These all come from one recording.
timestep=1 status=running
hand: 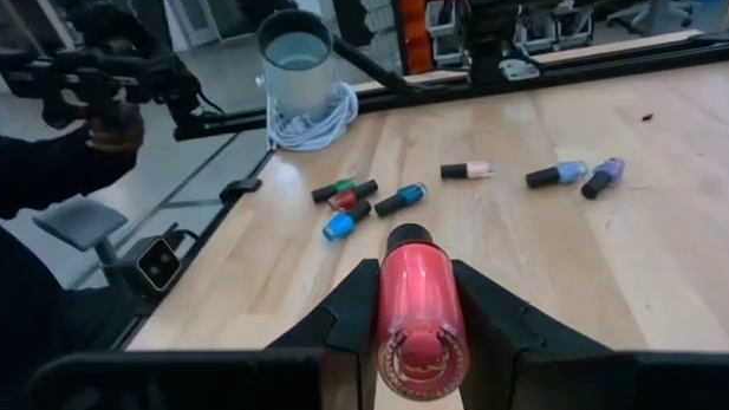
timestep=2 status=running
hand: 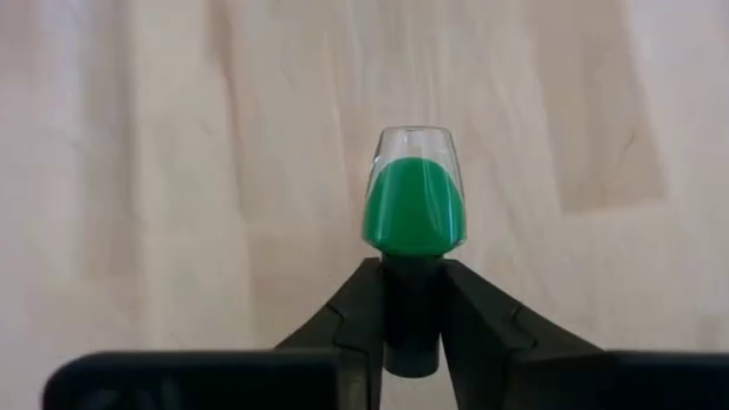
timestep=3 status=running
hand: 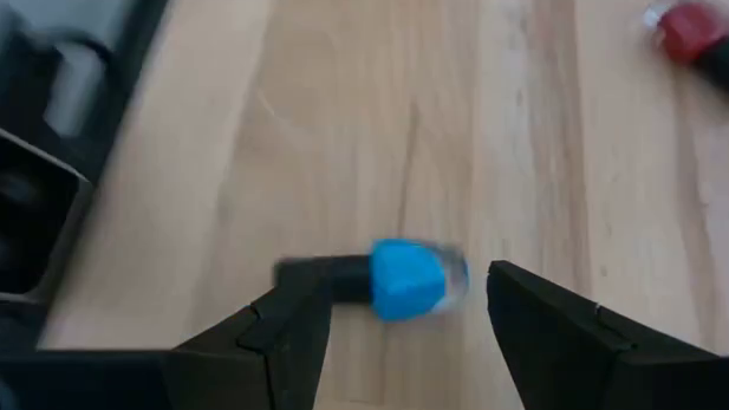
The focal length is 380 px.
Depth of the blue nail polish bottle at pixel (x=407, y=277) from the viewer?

4.5 inches

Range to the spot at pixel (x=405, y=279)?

4.5 inches

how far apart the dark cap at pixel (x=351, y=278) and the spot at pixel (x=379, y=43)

3.9 inches

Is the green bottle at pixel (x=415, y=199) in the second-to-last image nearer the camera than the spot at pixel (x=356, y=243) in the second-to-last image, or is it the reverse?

the green bottle at pixel (x=415, y=199) in the second-to-last image

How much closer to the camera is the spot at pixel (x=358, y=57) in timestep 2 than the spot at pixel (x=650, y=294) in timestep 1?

3.7 inches

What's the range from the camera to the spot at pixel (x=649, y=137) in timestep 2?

6.6 inches

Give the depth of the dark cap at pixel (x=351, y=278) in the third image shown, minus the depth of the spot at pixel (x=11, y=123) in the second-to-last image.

-2.3 inches

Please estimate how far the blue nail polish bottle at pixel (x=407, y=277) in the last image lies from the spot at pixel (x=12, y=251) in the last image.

4.4 inches

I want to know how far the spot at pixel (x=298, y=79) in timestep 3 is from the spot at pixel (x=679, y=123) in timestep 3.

6.1 inches

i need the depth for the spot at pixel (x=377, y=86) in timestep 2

6.9 inches

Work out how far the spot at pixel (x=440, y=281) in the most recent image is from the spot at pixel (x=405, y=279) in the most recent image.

0.4 inches

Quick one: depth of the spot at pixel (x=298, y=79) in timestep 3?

5.9 inches

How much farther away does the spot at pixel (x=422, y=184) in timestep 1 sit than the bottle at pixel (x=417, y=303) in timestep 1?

14.2 inches

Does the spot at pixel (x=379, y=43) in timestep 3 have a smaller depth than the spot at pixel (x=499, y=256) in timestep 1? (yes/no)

yes

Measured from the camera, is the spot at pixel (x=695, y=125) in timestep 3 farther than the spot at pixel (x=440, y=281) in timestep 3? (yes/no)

yes

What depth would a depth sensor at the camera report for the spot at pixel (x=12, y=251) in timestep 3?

4.3 inches

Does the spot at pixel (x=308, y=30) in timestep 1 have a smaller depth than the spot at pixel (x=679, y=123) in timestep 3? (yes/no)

no

